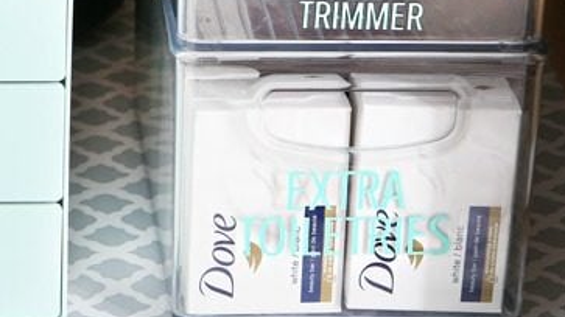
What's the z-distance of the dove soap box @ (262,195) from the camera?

1218 millimeters

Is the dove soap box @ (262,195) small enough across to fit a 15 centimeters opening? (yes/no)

Yes

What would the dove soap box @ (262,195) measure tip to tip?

101 millimeters

